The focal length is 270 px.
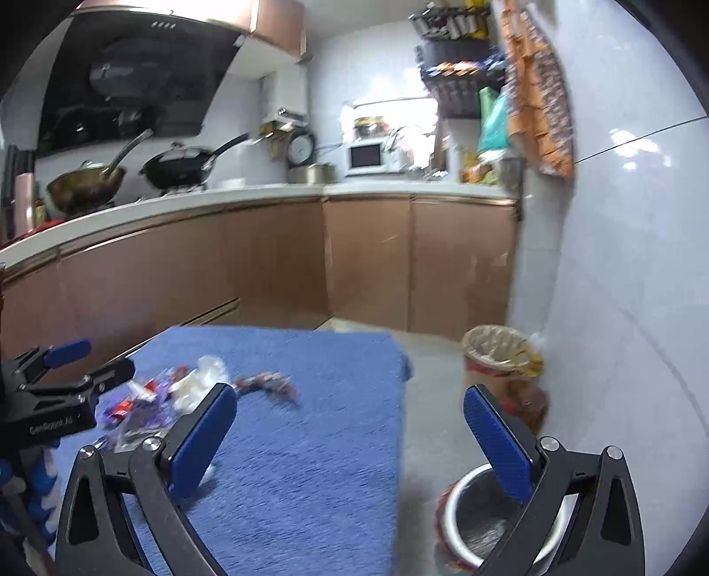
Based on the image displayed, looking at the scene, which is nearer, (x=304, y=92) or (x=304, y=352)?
(x=304, y=352)

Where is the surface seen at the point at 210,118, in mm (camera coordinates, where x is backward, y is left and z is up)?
(-1089, 776, 1052)

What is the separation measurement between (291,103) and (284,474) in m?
1.957

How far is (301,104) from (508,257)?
1647 millimetres

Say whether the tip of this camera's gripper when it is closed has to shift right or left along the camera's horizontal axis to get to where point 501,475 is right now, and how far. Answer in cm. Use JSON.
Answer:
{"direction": "right", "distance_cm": 5.3}

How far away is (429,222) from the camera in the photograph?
108.8cm

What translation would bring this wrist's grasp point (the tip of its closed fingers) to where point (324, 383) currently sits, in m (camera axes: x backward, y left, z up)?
(-0.282, 0.041, -0.081)

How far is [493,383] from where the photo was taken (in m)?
0.749

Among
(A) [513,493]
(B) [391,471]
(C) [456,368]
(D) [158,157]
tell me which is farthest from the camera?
(C) [456,368]

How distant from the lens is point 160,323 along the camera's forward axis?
0.648 meters

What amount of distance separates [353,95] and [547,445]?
208.0cm

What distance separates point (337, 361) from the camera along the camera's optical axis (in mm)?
466

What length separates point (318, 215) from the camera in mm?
1258

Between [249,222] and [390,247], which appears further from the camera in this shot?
[390,247]

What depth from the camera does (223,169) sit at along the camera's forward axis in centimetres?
128.2

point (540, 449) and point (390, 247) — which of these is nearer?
point (540, 449)

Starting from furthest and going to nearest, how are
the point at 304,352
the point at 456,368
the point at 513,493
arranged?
the point at 456,368, the point at 304,352, the point at 513,493

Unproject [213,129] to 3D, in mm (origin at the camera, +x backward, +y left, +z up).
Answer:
(-1131, 763, 997)

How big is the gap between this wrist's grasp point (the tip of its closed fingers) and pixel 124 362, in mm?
171

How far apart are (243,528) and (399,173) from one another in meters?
1.755

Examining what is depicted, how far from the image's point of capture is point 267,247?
1010 millimetres

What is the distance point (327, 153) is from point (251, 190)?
3.629 feet

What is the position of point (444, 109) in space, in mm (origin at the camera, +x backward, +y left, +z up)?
(-1133, -515, 1090)

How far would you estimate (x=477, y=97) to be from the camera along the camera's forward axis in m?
0.898

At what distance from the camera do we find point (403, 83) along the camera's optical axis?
1320mm

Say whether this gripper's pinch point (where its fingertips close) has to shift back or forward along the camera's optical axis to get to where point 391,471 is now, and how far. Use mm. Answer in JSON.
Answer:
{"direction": "forward", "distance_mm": 131}

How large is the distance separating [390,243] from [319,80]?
1.485m
